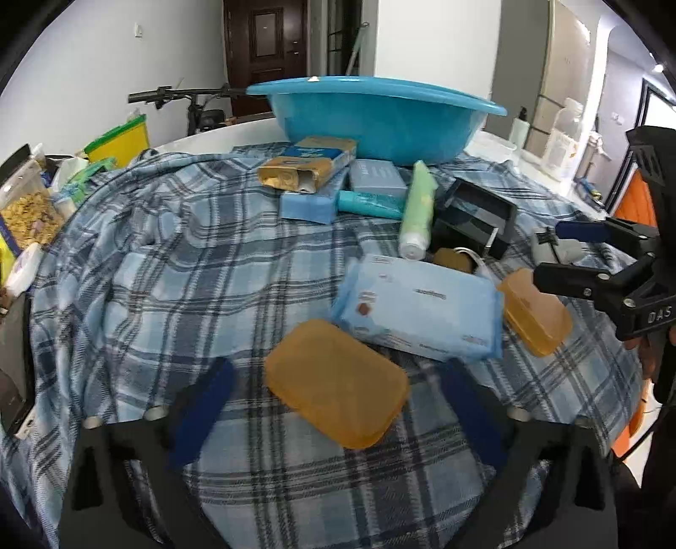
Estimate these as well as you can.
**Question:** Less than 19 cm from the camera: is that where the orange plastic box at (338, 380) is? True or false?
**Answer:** true

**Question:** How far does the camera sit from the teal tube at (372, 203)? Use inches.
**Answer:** about 8 in

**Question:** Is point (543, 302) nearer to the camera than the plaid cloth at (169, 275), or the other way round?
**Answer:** point (543, 302)

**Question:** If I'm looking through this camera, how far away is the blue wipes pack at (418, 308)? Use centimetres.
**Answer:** about 11 cm

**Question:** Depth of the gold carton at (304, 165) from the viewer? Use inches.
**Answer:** about 7 in

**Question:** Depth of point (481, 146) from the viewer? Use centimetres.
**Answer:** about 41 cm

